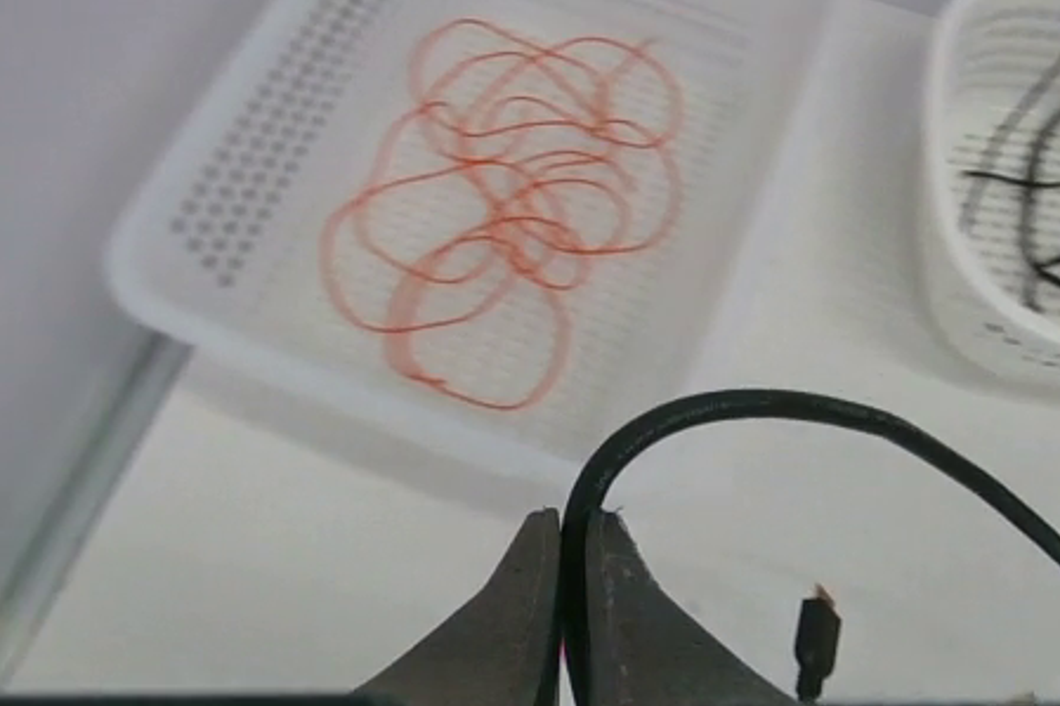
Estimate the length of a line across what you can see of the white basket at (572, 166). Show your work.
Physical size ≈ 26.7 cm
Endpoints: (261, 19), (754, 253)
Apparent size = √((754 − 261)² + (253 − 19)²) = 546 px
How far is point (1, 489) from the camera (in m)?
0.464
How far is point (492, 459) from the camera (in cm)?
36.7
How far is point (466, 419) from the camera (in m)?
0.479
